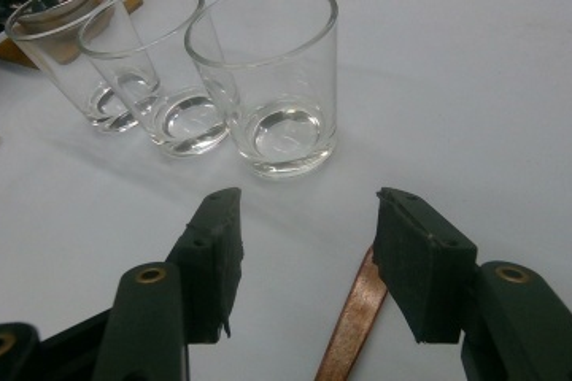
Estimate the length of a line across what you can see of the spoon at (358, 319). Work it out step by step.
Real span ≈ 1.4 cm
Endpoints: (342, 313), (373, 325)
Apparent span = √((373 - 342)² + (325 - 313)²) = 33 px
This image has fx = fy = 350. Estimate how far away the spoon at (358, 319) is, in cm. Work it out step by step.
Distance from the camera = focal length × real span / apparent span = 350 × 1.4 / 33 = 14.8 cm
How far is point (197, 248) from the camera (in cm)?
7.3
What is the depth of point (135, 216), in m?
0.216
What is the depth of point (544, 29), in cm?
24.7
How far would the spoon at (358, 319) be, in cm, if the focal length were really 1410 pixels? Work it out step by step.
Distance from the camera = focal length × real span / apparent span = 1410 × 1.4 / 33 = 59.8 cm
